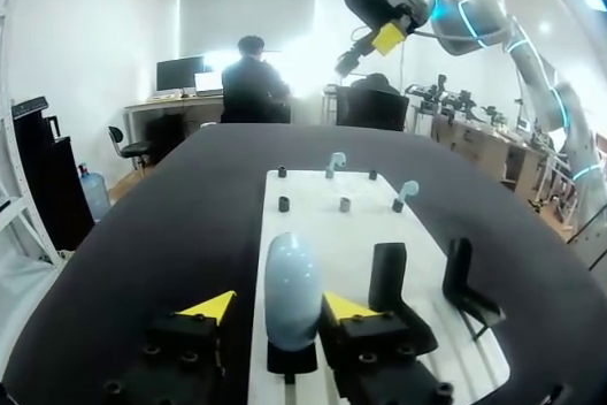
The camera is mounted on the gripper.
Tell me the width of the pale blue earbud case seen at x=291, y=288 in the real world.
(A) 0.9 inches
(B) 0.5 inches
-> (A) 0.9 inches
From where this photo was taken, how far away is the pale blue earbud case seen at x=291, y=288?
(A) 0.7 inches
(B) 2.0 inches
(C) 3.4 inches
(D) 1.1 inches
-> (C) 3.4 inches
